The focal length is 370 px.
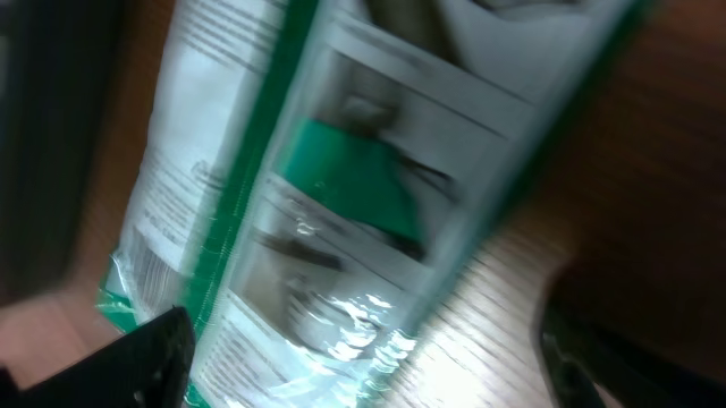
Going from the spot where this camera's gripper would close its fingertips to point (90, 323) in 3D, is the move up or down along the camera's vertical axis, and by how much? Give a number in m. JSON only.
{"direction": "down", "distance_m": 0.040}

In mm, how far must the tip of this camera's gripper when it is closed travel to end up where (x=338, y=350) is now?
24

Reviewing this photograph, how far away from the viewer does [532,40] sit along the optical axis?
7.9 centimetres

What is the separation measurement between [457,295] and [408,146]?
4.3cm

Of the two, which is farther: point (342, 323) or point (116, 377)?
point (342, 323)

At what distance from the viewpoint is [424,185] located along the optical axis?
9.6 cm

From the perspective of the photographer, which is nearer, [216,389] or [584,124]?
[584,124]

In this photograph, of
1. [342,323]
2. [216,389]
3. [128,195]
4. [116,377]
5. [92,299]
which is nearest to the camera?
[116,377]

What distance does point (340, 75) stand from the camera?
0.103 metres

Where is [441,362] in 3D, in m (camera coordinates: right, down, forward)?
(0.024, 0.047, 0.108)

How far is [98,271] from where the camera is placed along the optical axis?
207 millimetres

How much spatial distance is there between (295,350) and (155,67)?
0.413ft

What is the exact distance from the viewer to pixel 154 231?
6.11 inches

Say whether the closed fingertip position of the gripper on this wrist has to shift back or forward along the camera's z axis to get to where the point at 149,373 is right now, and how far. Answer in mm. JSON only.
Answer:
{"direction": "back", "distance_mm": 18}

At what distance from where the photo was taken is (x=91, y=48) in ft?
0.507

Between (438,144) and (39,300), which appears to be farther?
(39,300)

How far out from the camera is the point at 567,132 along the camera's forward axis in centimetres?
8.4

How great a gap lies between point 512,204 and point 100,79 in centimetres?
18.2

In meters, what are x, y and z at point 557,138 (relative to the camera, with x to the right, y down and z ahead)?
(0.046, -0.015, 0.085)

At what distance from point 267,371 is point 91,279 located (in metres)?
0.149

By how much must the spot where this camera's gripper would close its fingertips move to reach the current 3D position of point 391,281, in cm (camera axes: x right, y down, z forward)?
(0.9, -1.2, 1.0)

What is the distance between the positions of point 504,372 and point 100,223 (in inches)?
8.20

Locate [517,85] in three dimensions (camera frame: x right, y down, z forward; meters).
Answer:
(0.035, -0.026, 0.082)

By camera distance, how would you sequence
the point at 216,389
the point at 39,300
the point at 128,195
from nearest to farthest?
the point at 216,389 < the point at 128,195 < the point at 39,300

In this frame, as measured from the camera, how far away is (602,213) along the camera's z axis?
0.084 meters

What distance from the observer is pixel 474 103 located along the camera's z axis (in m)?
0.087

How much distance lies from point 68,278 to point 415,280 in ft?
0.767
